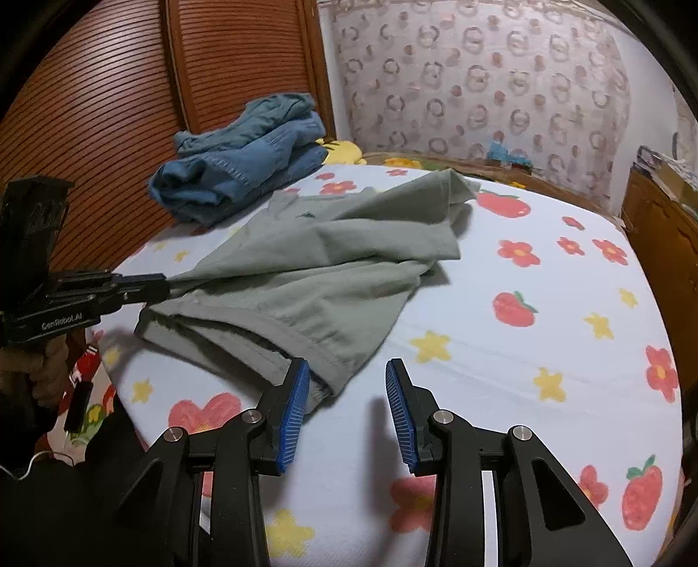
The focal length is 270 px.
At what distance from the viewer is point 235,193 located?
0.284 metres

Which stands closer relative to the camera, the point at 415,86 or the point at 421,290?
the point at 421,290

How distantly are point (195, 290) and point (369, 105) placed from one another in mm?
2238

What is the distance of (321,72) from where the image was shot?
104.6cm

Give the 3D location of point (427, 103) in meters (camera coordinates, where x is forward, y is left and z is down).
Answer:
(1.570, -0.573, -1.411)

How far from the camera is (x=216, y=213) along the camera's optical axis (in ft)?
0.980

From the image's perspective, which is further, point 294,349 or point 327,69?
point 327,69

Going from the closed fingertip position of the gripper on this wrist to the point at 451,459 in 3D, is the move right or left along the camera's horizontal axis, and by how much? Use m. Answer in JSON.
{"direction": "right", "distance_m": 0.026}

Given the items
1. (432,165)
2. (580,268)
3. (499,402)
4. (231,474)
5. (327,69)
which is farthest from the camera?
(327,69)

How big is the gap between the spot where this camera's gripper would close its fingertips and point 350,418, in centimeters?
2.4

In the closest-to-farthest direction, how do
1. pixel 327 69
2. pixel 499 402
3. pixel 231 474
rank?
pixel 231 474
pixel 499 402
pixel 327 69

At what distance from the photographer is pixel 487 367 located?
0.138 m

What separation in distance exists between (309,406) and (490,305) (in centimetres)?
13.3

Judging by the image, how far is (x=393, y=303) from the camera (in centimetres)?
17.5

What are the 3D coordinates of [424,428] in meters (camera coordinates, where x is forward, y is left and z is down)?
(0.075, -0.023, 0.040)

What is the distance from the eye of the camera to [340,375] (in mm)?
138

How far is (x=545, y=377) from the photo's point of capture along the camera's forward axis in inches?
4.91

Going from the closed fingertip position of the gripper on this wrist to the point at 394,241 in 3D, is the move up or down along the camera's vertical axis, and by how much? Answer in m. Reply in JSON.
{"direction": "up", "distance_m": 0.077}

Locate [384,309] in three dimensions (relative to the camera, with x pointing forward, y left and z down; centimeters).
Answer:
(17.1, -2.3, 0.7)

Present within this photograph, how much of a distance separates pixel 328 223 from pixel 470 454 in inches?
7.02

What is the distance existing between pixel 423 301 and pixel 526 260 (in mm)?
110

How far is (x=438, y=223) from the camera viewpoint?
0.693 feet

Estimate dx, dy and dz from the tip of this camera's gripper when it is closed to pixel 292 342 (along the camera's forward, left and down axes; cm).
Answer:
(1.3, 3.0, -1.3)

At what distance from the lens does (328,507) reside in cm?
9.7

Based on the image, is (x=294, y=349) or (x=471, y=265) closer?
(x=294, y=349)

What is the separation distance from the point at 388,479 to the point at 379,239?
0.153 m

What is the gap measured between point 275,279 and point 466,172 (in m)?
1.269
